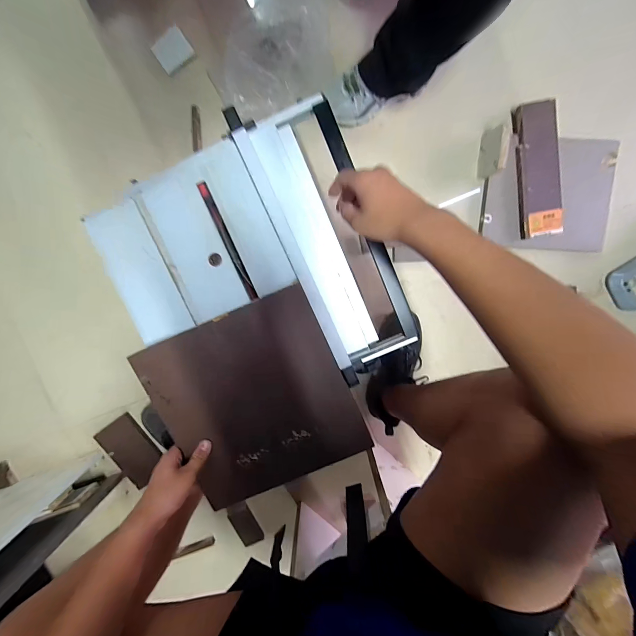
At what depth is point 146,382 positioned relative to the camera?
47.5cm

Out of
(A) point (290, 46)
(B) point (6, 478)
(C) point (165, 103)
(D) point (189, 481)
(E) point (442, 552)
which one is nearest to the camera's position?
(E) point (442, 552)

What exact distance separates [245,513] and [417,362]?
2.158 ft

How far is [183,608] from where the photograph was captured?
455mm

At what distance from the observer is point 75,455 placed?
2.819 feet

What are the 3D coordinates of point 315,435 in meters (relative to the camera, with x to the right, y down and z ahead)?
(-0.004, 0.192, 0.487)

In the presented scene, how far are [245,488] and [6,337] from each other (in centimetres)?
120.9

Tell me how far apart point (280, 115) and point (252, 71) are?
305 mm

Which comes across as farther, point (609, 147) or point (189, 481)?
point (609, 147)

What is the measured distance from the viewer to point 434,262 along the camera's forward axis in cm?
30.4

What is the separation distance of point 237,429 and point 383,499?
335 millimetres

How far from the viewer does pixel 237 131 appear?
0.42 meters

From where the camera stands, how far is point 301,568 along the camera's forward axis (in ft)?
2.21

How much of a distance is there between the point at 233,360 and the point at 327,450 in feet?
0.70

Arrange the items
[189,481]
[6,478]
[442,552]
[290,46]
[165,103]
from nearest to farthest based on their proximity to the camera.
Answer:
[442,552], [189,481], [290,46], [165,103], [6,478]

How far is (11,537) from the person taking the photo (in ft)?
1.92

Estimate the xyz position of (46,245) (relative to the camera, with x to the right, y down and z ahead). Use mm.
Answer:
(-957, -256, 1046)

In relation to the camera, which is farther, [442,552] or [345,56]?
[345,56]

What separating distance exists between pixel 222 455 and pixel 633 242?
103.3 cm

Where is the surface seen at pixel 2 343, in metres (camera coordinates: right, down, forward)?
(-1.155, 0.091, 1.086)

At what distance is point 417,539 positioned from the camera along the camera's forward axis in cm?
37.3

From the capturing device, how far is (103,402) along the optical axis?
0.92 meters

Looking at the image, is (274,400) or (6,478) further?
(6,478)
